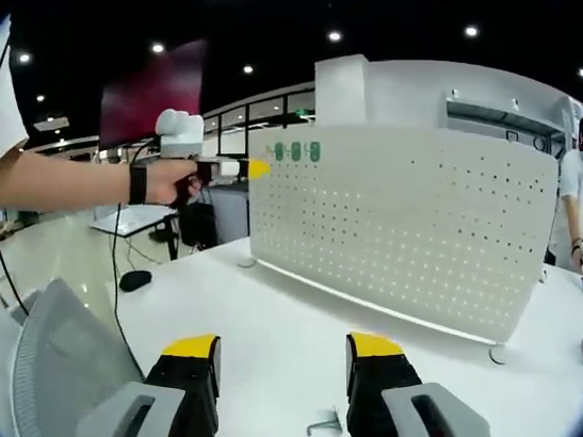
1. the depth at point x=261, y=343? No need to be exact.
0.34m
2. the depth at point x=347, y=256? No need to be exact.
0.47m
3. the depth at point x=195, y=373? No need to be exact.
0.07m
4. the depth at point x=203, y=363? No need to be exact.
0.07m
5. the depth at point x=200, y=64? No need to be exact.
0.59m
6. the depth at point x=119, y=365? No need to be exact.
0.23m
